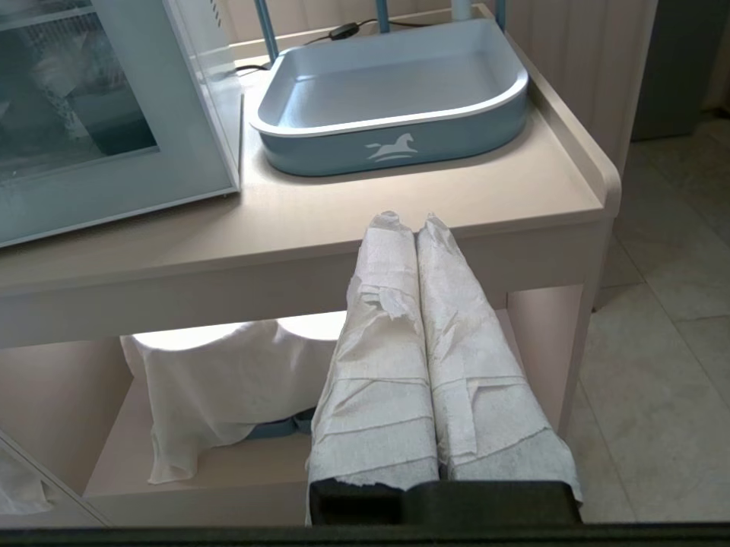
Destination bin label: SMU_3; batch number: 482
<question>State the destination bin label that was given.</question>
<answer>The destination bin label is SMU_3.</answer>
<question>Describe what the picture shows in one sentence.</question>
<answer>A gripper with two fingers wrapped in whitish tape points at a cream-coloured table holding a blue-grey tray with a white horse logo and a glass-fronted cabinet, with white cloth draped on the shelf below.</answer>
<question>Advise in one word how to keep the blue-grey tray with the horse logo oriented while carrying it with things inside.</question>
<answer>Level</answer>
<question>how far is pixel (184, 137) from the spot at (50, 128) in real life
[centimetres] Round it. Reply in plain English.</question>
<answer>The segment joining the spot at (50, 128) and pixel (184, 137) has a length of 13 cm.</answer>
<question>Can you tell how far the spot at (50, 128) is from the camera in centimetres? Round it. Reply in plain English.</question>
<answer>The spot at (50, 128) lies at roughly 49 cm from the camera.</answer>
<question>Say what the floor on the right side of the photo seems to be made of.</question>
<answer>The floor seems to be made of stone or ceramic tiles.</answer>
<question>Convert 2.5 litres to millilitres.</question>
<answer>2,500 millilitres</answer>
